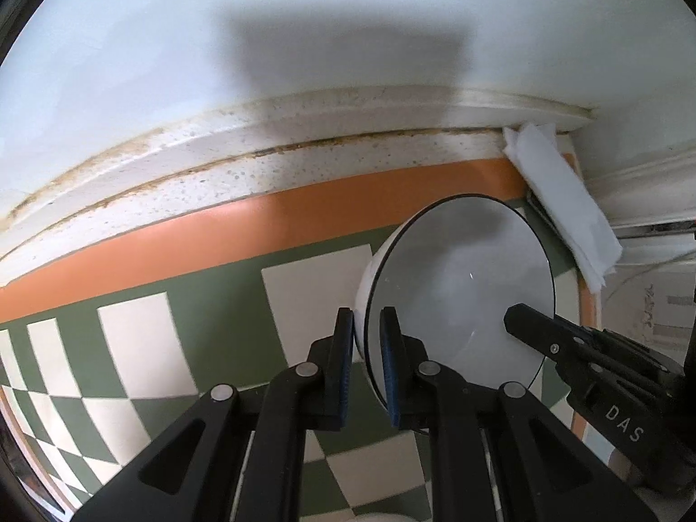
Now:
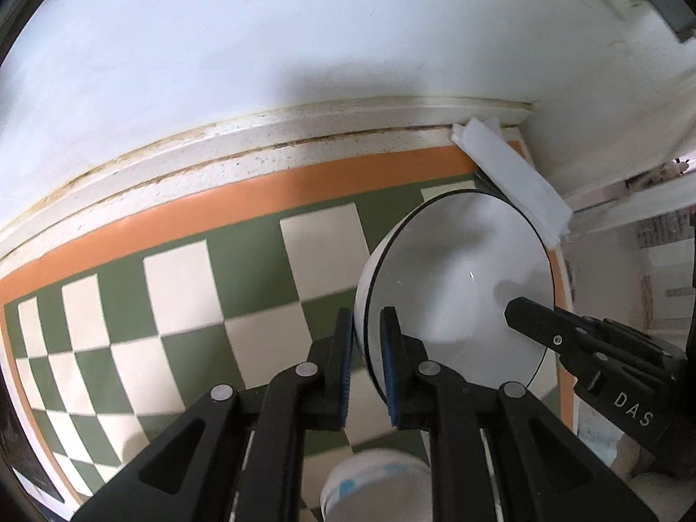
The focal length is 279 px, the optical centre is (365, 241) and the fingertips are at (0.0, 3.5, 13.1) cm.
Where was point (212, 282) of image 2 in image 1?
[177, 347]
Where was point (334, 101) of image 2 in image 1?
[343, 89]
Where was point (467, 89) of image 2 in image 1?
[524, 84]
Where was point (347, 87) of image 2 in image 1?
[364, 66]
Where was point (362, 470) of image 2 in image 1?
out of view
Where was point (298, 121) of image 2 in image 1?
[288, 120]
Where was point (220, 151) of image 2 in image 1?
[174, 165]
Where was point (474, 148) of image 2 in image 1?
[526, 162]
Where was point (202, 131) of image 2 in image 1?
[145, 142]
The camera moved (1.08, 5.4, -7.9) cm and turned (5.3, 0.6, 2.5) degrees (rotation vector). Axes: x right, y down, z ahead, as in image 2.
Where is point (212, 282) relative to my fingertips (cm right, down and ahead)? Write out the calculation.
Same point in image 1: (177, 347)
Lens distortion: too large to triangulate
Estimated depth ~ 21.7 cm
Right of the camera ~ -13.4 cm
Down from the camera ~ 3.6 cm
Offset = (right, down, depth) - fingertips = (-13.4, 3.6, 21.7) - (0.0, 3.5, 13.1) = (-13.4, 0.1, 8.6) cm
Between the fingers? no
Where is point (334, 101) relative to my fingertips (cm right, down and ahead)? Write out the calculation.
Same point in image 1: (343, 89)
Lens distortion: too large to triangulate
Estimated depth ~ 22.8 cm
Right of the camera ~ -2.7 cm
Down from the camera ~ -12.7 cm
Offset = (right, down, depth) - fingertips = (-2.7, -12.7, 22.8) - (0.0, 3.5, 13.1) = (-2.7, -16.2, 9.7) cm
Between the fingers? no
